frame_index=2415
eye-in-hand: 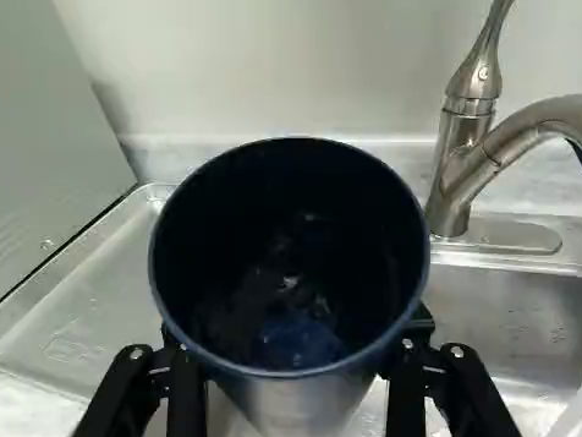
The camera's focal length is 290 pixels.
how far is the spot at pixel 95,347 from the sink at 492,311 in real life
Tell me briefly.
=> Roughly 45.0 centimeters in a straight line.
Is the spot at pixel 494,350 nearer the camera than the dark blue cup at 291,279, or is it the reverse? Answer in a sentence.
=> The dark blue cup at 291,279 is in front.
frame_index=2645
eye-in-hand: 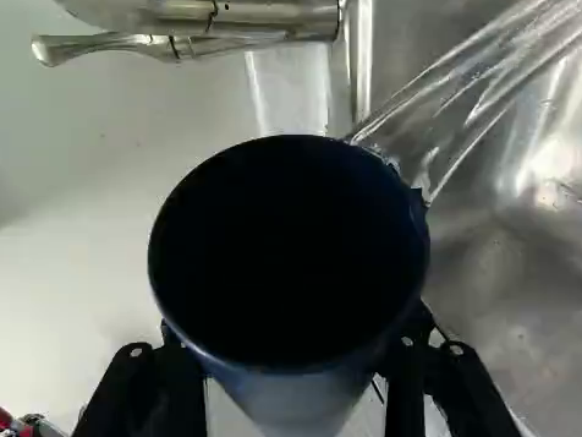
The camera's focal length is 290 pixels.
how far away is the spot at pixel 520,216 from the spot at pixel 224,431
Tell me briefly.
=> Best guess: 49.5 centimeters.
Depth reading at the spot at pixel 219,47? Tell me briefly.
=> Roughly 26.7 centimeters.
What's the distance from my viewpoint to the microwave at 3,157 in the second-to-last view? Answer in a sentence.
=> That's 31.4 centimeters.
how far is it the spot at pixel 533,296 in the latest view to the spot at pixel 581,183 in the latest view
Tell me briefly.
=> Roughly 13.9 centimeters.
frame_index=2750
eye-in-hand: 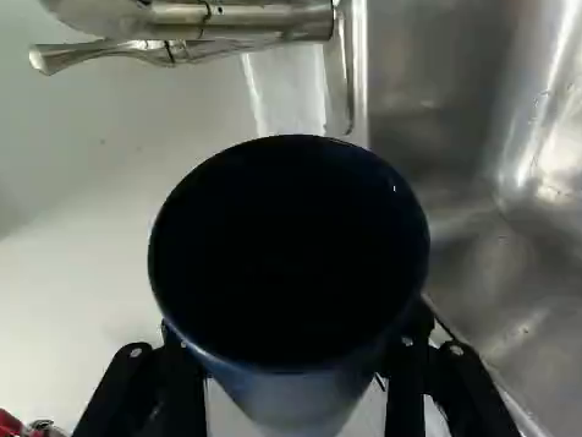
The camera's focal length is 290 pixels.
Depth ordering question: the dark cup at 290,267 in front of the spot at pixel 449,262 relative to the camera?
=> Yes.
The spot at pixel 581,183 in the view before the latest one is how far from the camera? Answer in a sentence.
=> The camera is 30.3 centimeters from the spot at pixel 581,183 in the view before the latest one.
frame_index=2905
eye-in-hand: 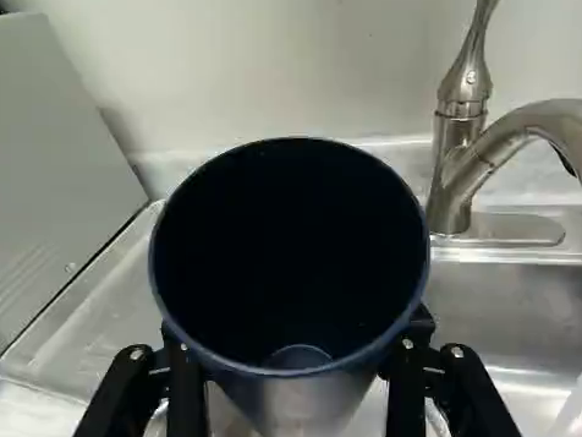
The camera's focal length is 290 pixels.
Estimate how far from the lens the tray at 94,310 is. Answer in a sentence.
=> The tray at 94,310 sits about 39.2 centimeters away.
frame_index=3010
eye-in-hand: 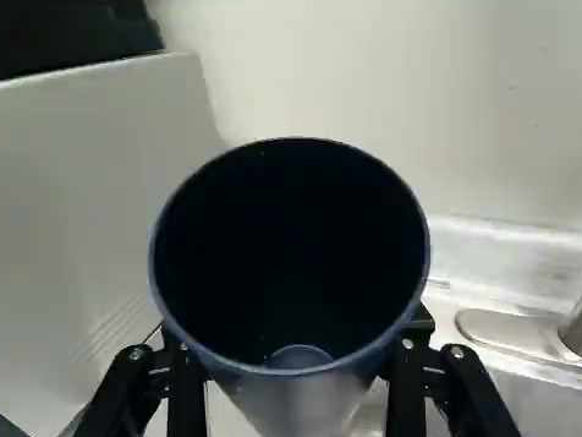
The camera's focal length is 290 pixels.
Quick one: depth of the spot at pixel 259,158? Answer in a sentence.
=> I'd estimate 12.2 centimeters.
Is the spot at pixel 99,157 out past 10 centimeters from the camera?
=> Yes.
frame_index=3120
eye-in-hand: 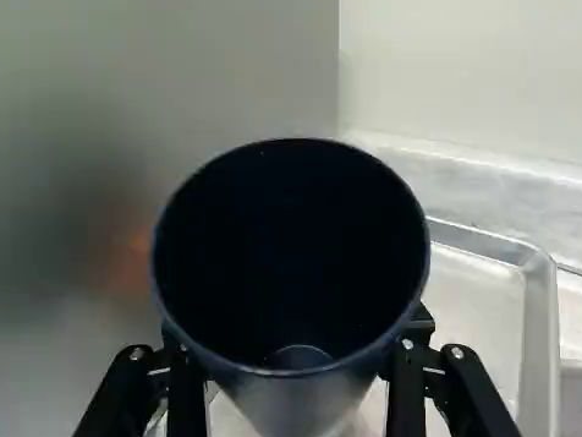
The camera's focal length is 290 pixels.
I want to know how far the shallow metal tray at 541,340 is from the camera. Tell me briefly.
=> Roughly 23.1 centimeters from the viewpoint.
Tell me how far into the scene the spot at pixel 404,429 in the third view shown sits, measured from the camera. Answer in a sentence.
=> The depth is 9.2 centimeters.
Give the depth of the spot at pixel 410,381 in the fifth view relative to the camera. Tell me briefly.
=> Approximately 10.7 centimeters.
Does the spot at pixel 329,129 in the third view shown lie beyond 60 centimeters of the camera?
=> No.
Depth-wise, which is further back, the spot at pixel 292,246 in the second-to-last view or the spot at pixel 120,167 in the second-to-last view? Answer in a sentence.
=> The spot at pixel 120,167 in the second-to-last view is more distant.
